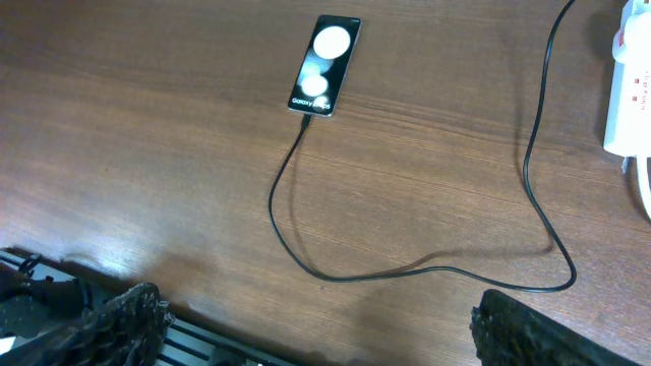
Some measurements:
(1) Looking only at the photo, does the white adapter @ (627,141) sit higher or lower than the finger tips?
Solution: higher
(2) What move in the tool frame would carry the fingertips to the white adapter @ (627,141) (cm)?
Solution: 33.7 right, then 3.9 down, then 28.0 forward
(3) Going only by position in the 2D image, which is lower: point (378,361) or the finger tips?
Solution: point (378,361)
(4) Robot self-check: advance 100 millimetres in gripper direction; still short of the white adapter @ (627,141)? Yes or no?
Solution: yes
